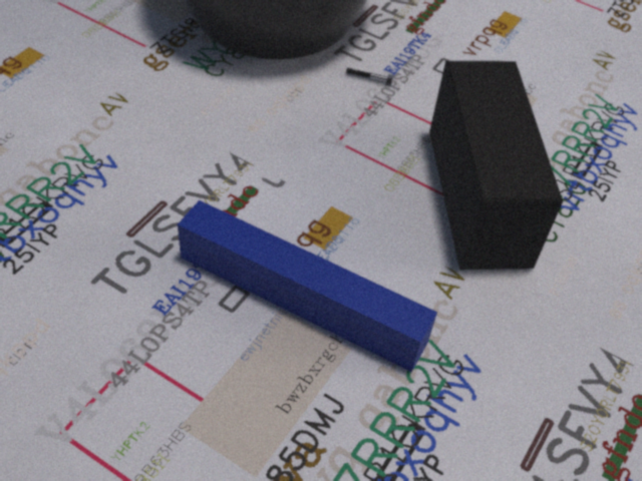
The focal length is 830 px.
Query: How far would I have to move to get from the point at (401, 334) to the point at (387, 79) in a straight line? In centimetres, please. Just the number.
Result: 15.7
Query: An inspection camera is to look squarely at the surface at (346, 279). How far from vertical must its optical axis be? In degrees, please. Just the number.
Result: 0
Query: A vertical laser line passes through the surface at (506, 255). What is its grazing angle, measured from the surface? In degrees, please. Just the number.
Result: 0
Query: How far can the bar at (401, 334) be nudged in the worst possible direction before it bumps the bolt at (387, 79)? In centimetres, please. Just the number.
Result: 12.0
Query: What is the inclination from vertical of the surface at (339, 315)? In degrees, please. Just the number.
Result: 0
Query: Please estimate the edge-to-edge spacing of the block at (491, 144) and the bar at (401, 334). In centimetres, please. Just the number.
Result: 3.8
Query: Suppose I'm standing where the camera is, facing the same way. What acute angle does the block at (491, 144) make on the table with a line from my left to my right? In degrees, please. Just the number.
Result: 86
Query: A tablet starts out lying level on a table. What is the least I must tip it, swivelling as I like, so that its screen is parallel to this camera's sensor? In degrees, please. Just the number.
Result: 39
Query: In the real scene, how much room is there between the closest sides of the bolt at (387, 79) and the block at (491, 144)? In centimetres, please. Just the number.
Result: 3.4
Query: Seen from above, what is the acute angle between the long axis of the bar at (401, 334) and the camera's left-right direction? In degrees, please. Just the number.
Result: 29
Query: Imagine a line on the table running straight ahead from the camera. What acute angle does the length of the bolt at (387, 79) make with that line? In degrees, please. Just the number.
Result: 79
